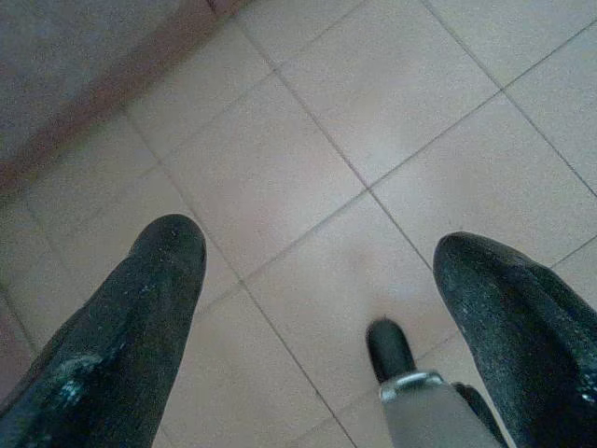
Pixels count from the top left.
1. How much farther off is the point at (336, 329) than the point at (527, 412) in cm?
61.5
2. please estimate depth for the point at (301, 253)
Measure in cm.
71.0
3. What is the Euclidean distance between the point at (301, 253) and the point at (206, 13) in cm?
48.8
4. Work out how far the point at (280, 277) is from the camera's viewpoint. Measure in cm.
71.4
